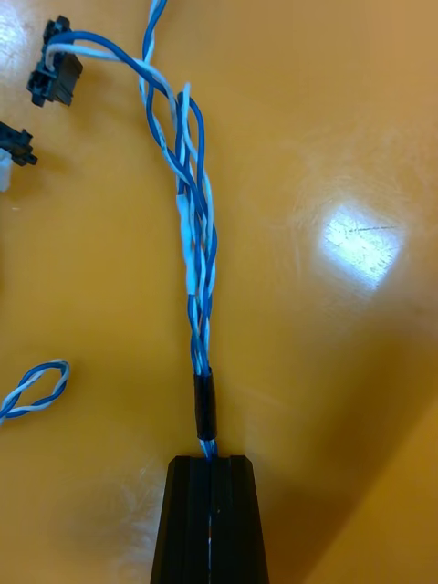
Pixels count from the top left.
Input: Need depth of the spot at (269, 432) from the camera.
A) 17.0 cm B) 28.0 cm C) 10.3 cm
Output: C) 10.3 cm
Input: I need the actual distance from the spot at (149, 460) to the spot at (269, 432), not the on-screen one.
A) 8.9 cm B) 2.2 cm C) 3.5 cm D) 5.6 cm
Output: C) 3.5 cm
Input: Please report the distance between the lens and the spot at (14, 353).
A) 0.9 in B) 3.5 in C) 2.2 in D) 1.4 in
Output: B) 3.5 in
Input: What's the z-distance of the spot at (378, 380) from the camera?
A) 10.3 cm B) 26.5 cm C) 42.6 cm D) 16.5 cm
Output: A) 10.3 cm
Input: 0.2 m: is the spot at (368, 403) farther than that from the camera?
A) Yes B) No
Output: B) No
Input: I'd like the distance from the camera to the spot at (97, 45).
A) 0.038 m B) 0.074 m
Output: B) 0.074 m
